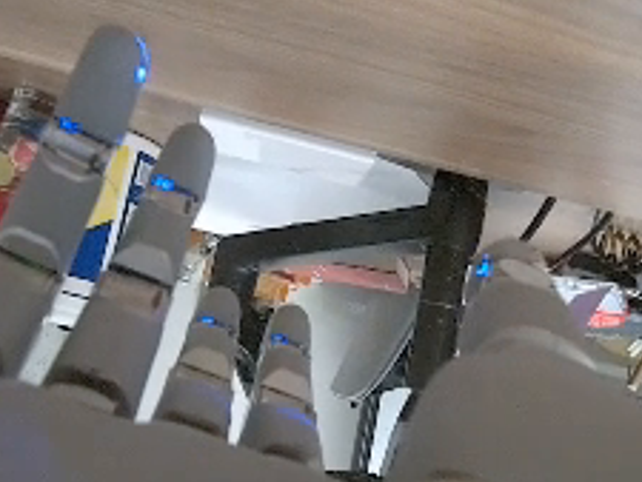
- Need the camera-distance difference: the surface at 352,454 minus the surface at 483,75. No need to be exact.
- About 1603 mm further away.
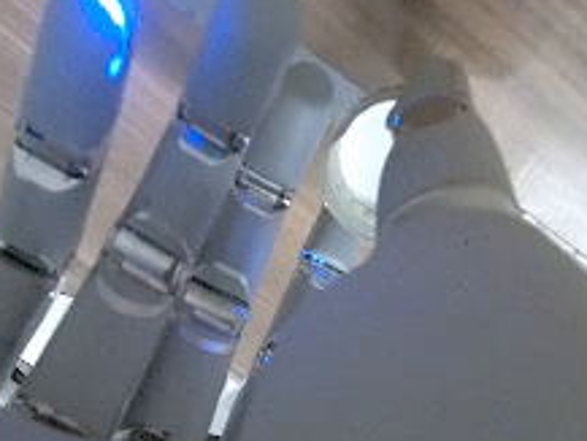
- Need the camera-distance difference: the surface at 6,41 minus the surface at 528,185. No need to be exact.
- About 83 mm further away.
